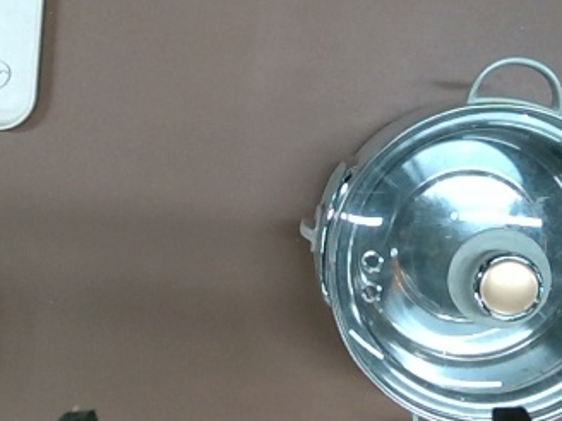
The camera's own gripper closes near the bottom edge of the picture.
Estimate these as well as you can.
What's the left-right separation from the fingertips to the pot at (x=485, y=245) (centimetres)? Right by 11.0 cm.
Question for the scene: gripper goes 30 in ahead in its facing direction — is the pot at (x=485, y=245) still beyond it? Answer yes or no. No.
